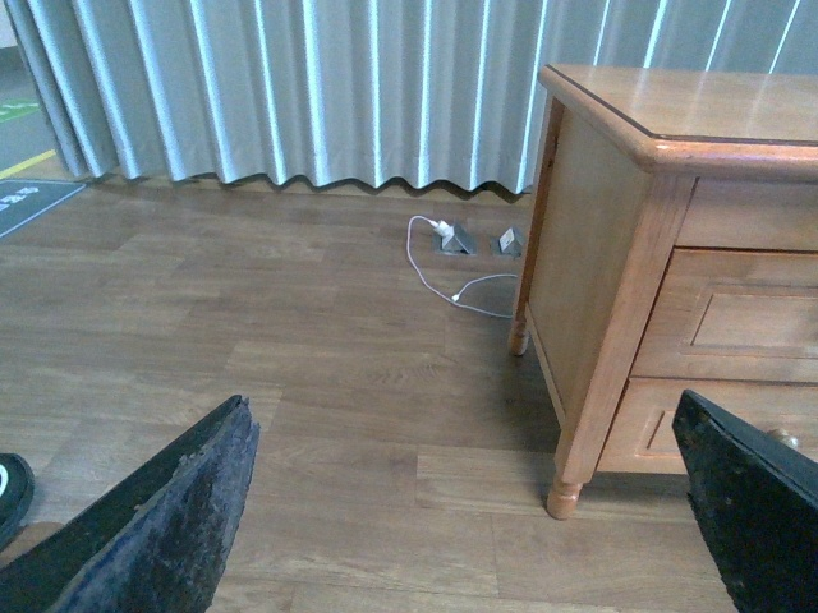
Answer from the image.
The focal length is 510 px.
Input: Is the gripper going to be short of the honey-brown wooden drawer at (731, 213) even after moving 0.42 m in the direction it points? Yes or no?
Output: No.
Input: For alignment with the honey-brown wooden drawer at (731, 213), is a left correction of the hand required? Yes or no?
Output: No.
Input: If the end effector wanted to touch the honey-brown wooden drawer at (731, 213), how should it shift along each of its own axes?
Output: 0.263 m right, 0.070 m down, 0.331 m forward.
